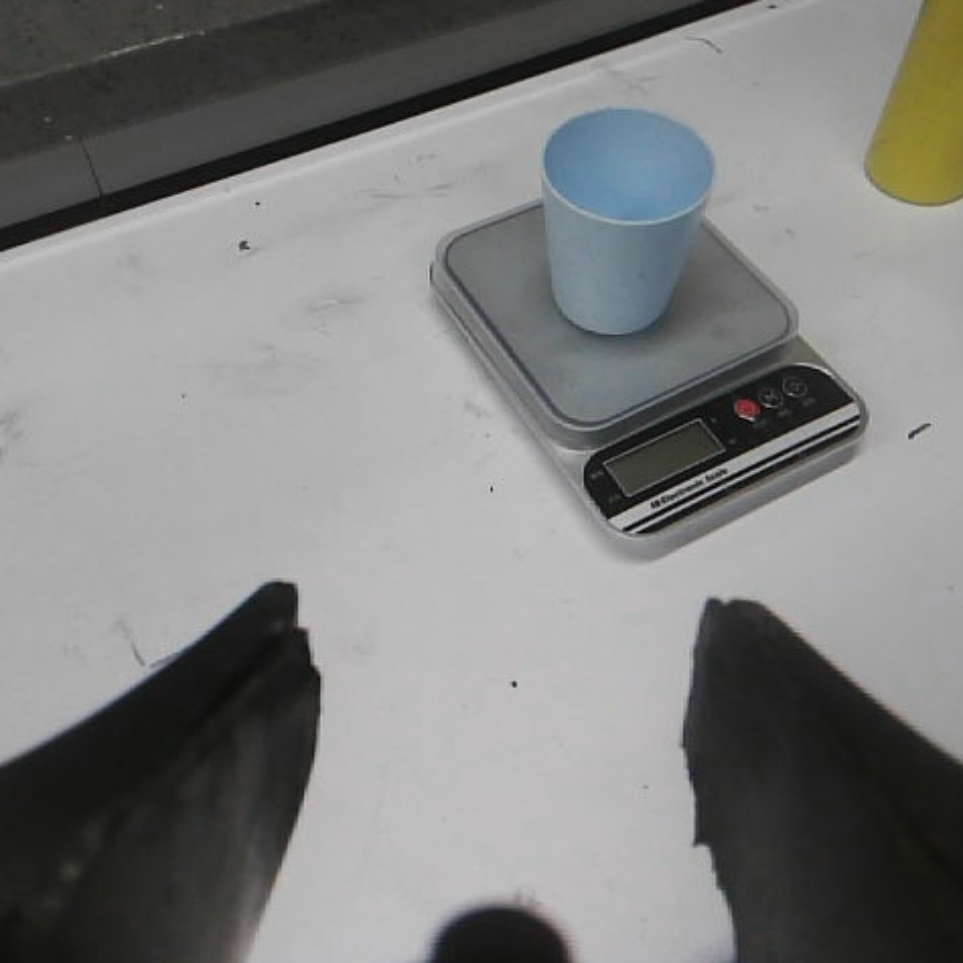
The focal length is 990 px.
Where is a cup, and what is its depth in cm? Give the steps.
Location: (625, 171)
Opposite edges: (581, 324), (644, 110)
Size in pixels = sqrt((644 - 581)**2 + (324 - 110)**2) = 223 px
Physical size ~ 9.9 cm
Depth = focal length * physical size / size in pixels = 990 * 9.9 / 223 = 44.0 cm
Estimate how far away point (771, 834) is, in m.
0.10
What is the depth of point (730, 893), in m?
0.11
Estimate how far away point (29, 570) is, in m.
0.44
